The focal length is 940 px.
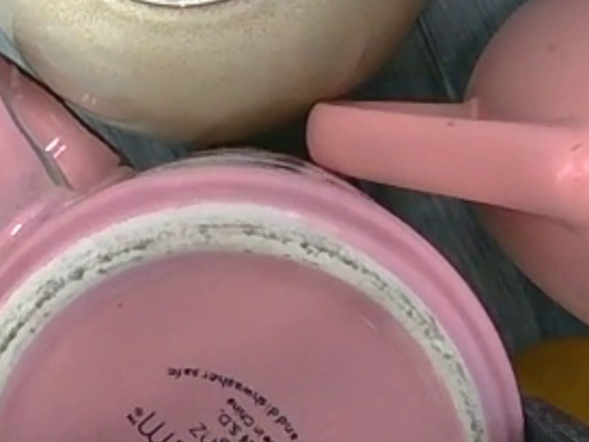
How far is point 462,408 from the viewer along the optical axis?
12.6cm

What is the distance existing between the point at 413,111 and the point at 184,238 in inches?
2.68

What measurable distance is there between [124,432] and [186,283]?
0.90 inches

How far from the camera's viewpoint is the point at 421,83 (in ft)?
0.839

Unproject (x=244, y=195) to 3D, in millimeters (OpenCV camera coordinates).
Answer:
(-7, -3, 123)

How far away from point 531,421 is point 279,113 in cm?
9.2

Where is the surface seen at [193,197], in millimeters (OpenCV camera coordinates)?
(-13, -3, 123)

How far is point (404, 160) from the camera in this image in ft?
0.549

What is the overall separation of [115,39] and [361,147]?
1.97 inches

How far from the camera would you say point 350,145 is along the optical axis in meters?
0.179

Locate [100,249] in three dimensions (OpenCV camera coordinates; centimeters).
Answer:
(-2.6, 0.4, 12.3)

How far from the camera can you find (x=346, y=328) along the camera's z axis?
12.5cm

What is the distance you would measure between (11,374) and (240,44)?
0.081m

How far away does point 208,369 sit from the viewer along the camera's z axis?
0.126 metres

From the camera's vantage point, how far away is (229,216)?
0.123 meters

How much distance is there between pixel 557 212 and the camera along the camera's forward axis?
14.5 centimetres

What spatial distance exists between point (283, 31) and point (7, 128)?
5.8 cm

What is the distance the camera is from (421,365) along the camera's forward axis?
0.126m
